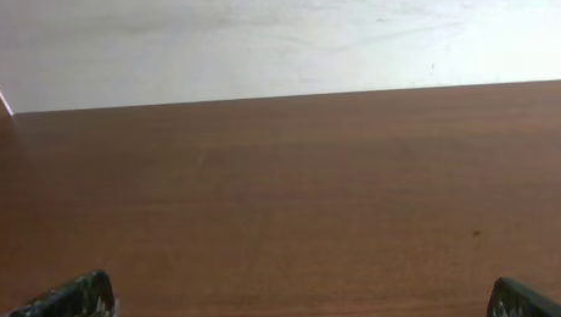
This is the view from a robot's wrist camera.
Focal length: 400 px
Compute the depth of the spot at <257, 14> in camera coordinates.
56.9 cm
Give me the depth of the spot at <504, 49>.
54.8 cm
Not the pixel distance, the real one: how far is the spot at <292, 282> from the spot at <428, 259>?
11.0 cm
How far is the spot at <292, 282> from me, looking through this camera?
31.0 cm
What is the depth value of the spot at <498, 73>?
56.8 cm
How far does the spot at <89, 162> lie from the point of view of this shot?
51.9 cm
does the spot at <26, 162> sit closer to the lens than the spot at <428, 259> does
No
